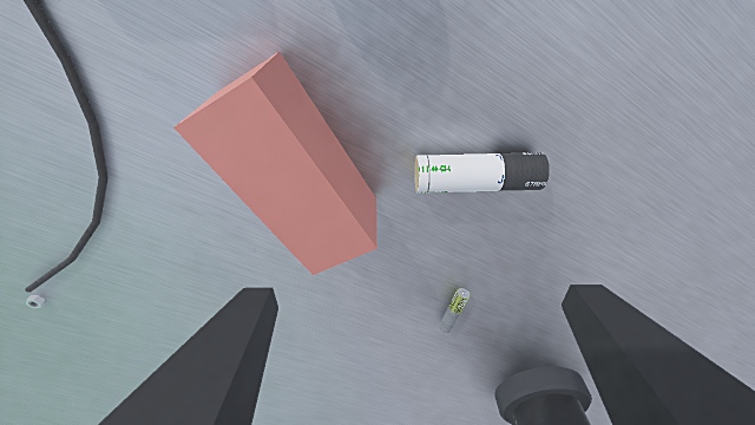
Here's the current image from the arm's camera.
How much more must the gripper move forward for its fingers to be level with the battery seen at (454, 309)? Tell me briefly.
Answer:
Estimated 107 mm.
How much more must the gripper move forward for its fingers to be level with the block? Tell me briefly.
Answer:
Estimated 69 mm.
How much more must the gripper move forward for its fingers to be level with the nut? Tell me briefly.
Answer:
Estimated 107 mm.
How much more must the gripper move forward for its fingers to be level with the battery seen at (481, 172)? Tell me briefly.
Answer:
Estimated 98 mm.
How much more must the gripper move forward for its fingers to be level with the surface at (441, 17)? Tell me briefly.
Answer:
Estimated 117 mm.
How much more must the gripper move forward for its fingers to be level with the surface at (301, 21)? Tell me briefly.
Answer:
Estimated 116 mm.
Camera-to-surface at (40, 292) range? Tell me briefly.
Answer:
Its depth is about 260 mm.
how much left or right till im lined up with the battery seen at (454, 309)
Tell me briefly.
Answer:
My estimate is 48 mm right.
